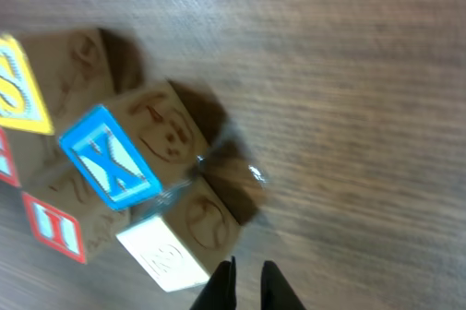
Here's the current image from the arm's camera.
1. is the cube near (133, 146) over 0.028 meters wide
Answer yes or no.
yes
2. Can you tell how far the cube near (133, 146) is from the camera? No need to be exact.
0.09 meters
